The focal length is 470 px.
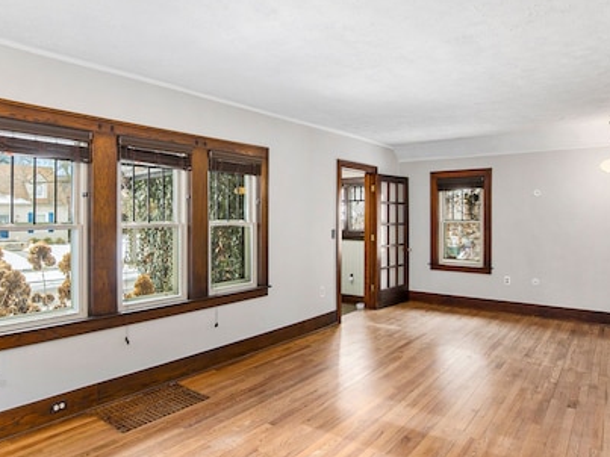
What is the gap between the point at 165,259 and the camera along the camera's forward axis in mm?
4251

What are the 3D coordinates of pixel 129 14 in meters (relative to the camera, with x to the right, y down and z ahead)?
(-1.01, -1.23, 2.57)

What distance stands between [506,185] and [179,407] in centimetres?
595

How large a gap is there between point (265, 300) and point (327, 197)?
172cm

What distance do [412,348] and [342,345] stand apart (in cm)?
77

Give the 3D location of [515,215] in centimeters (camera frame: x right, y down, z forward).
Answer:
(321, -21, 735)

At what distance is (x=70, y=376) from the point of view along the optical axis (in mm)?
3400

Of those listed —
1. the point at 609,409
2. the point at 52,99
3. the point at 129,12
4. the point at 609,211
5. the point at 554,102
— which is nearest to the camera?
the point at 129,12

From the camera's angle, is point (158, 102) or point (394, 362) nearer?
point (158, 102)

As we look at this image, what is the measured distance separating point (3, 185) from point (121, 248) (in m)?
0.98

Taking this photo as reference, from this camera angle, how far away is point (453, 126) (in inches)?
239

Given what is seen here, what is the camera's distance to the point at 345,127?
20.2 ft

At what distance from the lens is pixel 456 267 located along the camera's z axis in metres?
7.92

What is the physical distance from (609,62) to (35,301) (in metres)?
4.58

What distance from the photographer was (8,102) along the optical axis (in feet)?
9.78

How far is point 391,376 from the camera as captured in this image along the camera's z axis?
4460 mm

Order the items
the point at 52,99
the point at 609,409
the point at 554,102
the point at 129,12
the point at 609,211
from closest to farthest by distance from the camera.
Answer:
the point at 129,12 → the point at 52,99 → the point at 609,409 → the point at 554,102 → the point at 609,211

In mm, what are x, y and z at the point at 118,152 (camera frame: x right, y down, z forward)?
(-1500, -615, 3640)

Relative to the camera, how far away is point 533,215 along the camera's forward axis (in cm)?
720

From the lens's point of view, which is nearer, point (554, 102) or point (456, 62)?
point (456, 62)

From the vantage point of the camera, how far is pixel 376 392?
13.3ft

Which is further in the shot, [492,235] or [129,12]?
[492,235]

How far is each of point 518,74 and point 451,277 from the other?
4652 mm
